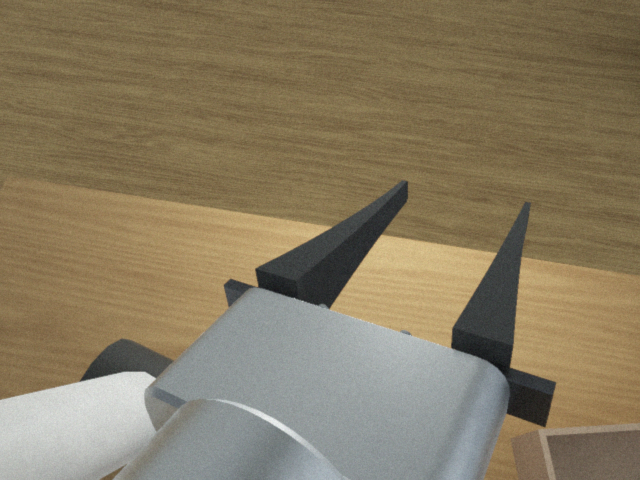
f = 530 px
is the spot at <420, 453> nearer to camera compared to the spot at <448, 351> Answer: yes
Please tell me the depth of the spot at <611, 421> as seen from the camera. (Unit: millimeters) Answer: The depth is 528 millimetres.
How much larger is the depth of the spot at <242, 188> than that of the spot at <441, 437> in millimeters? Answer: Depth difference is 1323 millimetres.
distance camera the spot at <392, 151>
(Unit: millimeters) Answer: 1526 millimetres from the camera.
